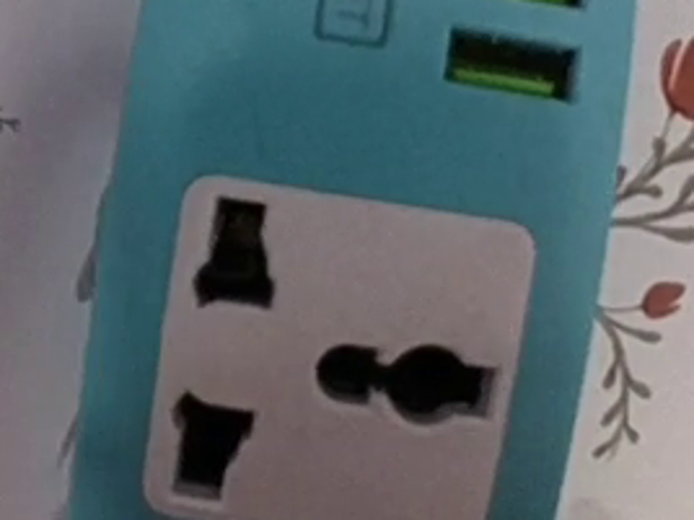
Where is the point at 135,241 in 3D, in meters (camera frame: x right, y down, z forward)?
(-0.020, -0.002, 0.081)

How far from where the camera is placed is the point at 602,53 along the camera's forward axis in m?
0.083

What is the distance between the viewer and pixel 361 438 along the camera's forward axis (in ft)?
0.276

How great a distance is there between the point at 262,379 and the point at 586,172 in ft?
0.121

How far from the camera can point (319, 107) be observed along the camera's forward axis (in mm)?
81

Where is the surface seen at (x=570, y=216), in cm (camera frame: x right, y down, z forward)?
(2.2, -0.4, 8.4)

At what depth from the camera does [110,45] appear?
0.362 feet

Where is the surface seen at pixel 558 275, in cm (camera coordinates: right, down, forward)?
(2.0, 0.2, 8.4)

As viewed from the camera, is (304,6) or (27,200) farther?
(27,200)

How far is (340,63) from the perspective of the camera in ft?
0.265

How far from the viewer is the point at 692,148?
0.115 metres

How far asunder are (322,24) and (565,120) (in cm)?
2.5

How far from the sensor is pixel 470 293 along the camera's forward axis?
8.4 centimetres

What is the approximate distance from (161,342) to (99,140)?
40 millimetres

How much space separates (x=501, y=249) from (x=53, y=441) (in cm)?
6.7

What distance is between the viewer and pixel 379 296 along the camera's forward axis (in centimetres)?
8.3

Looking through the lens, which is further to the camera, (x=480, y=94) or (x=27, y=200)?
(x=27, y=200)

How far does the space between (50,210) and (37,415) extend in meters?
0.028

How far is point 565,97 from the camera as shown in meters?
0.083

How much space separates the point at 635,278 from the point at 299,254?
0.181 ft
